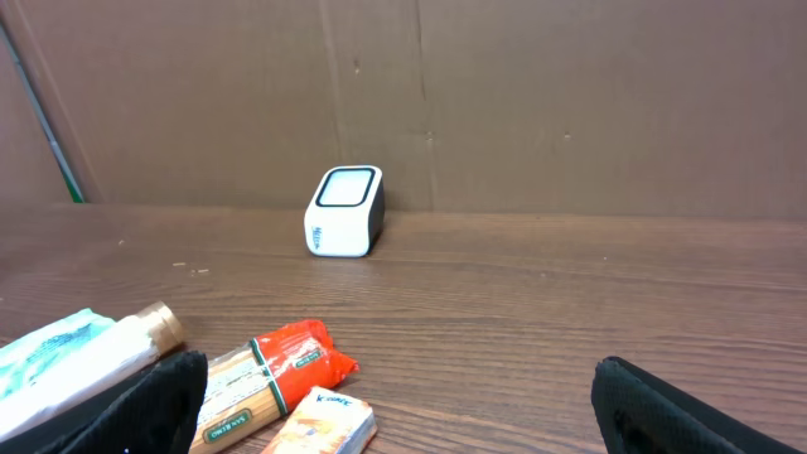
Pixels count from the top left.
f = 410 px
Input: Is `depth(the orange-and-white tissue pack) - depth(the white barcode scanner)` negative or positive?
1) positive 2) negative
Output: 2
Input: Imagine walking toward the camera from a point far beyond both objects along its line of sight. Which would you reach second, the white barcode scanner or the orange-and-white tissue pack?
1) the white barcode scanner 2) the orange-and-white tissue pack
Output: 2
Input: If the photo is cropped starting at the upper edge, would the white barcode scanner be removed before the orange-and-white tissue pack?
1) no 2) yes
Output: 2
